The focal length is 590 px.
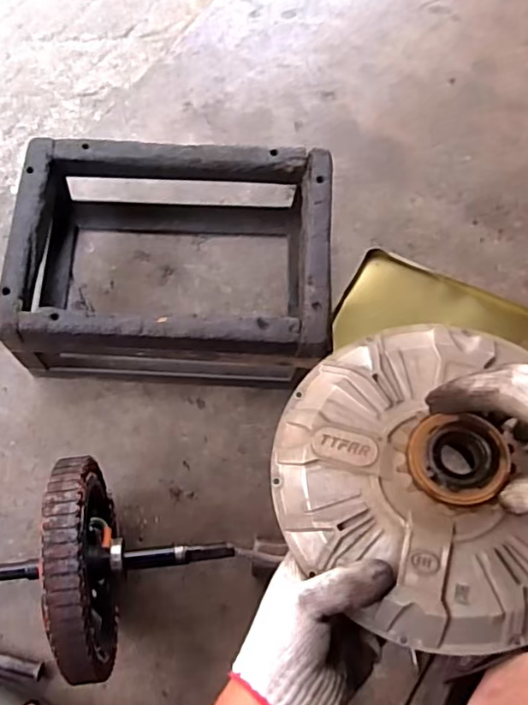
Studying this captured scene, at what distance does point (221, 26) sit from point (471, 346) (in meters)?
0.784

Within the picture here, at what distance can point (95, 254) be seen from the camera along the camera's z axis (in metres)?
0.785

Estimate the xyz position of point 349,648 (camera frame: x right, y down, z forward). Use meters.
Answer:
(0.052, 0.193, 0.385)

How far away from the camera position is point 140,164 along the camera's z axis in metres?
0.677

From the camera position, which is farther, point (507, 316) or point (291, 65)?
point (291, 65)

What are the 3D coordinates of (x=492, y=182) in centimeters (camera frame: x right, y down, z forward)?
(31.1, -23.7, 89.7)

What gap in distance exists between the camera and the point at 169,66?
3.105 ft

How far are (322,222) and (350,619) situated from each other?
1.356ft

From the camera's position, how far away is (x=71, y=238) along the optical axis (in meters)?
0.792

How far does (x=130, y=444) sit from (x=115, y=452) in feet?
0.067

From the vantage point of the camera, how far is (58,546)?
0.448 m

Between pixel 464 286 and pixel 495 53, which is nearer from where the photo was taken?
pixel 464 286

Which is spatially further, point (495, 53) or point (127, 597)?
point (495, 53)

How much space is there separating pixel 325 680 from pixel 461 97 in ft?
2.857

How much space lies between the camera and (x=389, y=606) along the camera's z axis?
384 mm

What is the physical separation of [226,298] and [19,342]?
0.938 feet

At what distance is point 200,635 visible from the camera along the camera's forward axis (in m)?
0.630

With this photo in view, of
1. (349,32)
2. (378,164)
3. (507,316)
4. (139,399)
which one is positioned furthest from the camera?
(349,32)

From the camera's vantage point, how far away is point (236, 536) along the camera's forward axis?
67.4cm

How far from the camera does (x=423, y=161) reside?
2.948 ft

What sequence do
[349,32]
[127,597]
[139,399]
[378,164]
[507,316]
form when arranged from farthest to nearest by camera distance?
[349,32] > [378,164] > [507,316] > [139,399] > [127,597]

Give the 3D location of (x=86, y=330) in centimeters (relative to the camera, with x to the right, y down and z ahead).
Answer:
(-18.9, -2.2, 58.8)

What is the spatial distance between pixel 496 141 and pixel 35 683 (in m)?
0.937
